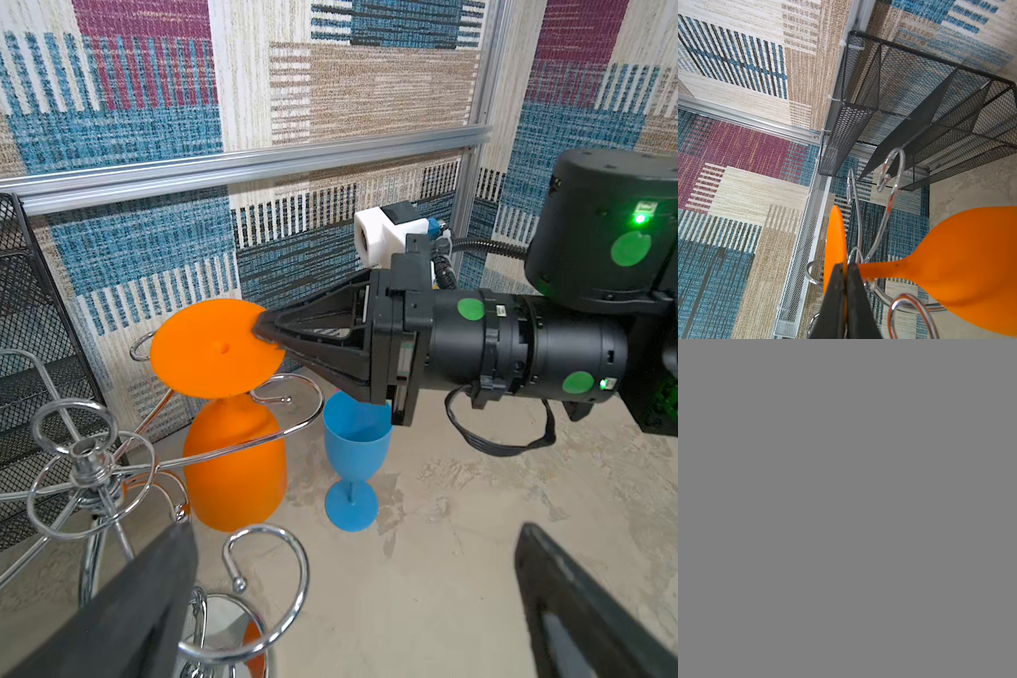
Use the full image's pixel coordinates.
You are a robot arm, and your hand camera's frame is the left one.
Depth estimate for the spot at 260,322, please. Approximately 0.235 meters
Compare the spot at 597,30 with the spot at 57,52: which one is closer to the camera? The spot at 57,52
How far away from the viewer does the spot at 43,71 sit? Approximately 0.365 meters
